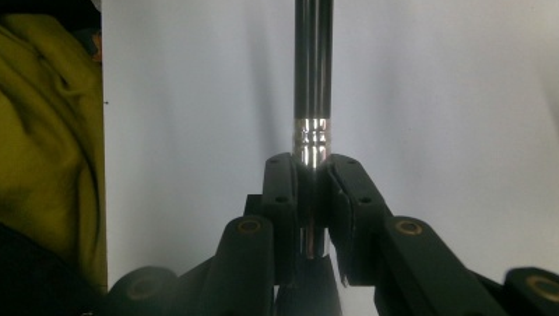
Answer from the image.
I'd like the distance from the camera to the point at (x=505, y=220).
Answer: It's roughly 16.6 centimetres from the lens.
how much behind the point at (x=512, y=118) is the yellow-green cloth at (x=35, y=133)
Answer: It's 6.9 centimetres deeper.
Find how much deeper the point at (x=67, y=134) is than the handle at (x=312, y=62) in this image.
Answer: 17.6 centimetres behind.
Say how far the point at (x=452, y=11) is from the yellow-green cloth at (x=35, y=133).
Answer: Approximately 31.4 centimetres.
What is the distance between the camera and the point at (x=80, y=175)?
Answer: Its depth is about 25.3 centimetres.
Tell me if the point at (x=344, y=69) is nearer to the camera than 40 centimetres.
Answer: yep
In this picture, how far from the camera is the point at (x=452, y=11)?
Answer: 18.5 centimetres, roughly.
